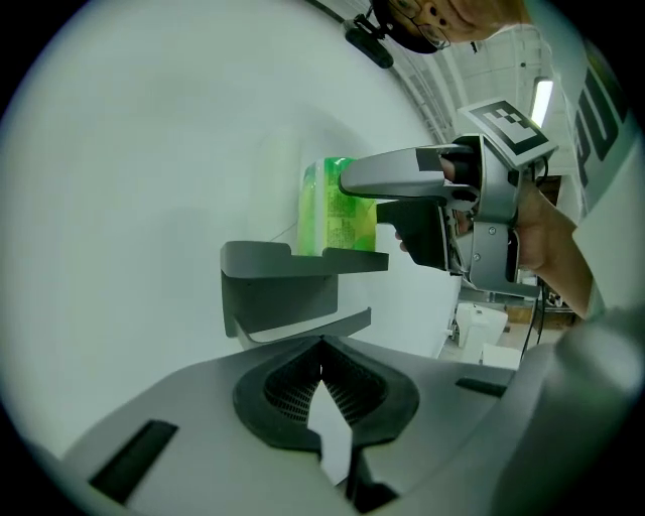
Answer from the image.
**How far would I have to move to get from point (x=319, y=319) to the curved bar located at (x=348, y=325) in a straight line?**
9 centimeters.

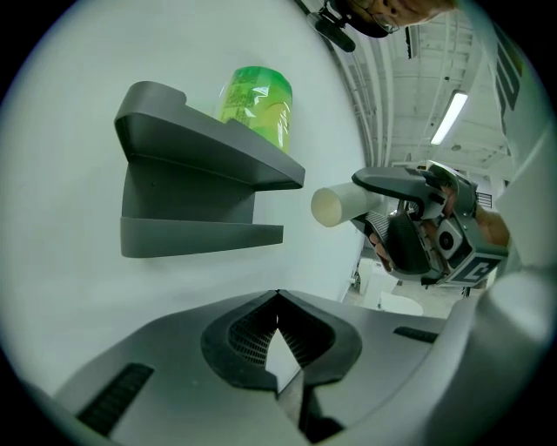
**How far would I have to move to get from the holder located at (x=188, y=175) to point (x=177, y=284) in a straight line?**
13 centimeters.

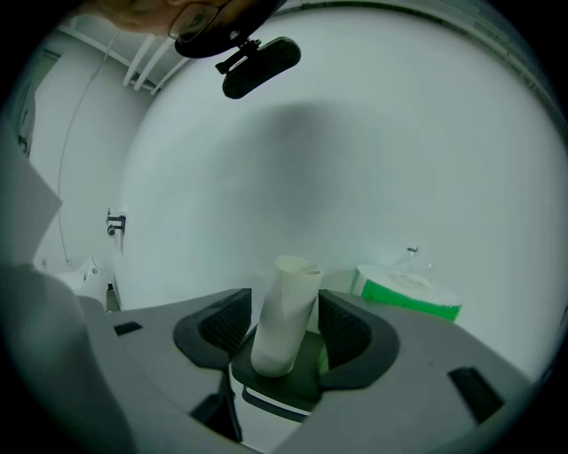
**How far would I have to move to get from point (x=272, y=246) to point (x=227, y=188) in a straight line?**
12 centimeters.

